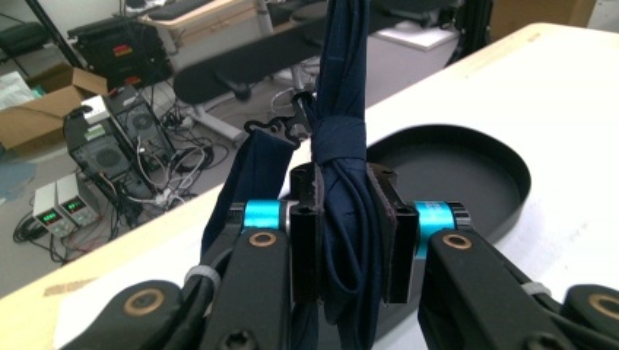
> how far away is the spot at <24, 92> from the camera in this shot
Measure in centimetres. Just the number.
187.6
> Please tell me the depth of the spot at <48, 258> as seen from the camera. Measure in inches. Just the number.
50.8
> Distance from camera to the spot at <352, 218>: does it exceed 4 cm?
Yes.
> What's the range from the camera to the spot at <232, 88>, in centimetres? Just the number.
19.1
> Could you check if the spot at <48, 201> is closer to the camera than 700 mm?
No.
